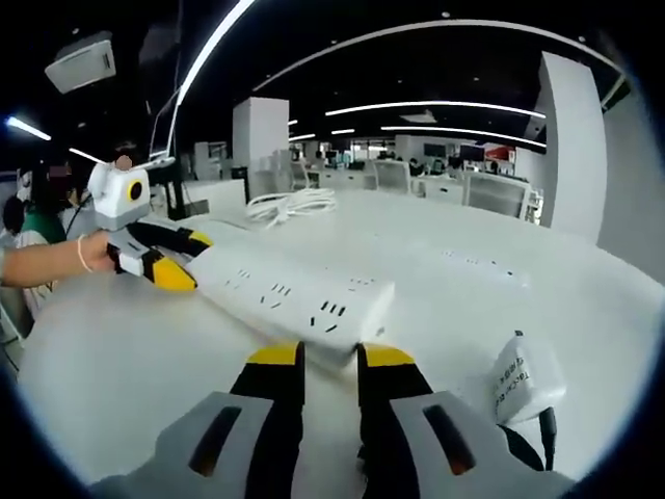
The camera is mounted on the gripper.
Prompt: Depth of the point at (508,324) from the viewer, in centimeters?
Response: 14.4 cm

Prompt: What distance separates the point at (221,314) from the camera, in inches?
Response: 6.9 in

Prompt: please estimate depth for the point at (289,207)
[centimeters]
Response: 47.5 cm

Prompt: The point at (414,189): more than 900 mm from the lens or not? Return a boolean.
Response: true

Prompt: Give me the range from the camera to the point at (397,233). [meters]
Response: 0.382 m

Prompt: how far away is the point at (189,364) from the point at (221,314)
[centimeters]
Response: 6.2 cm

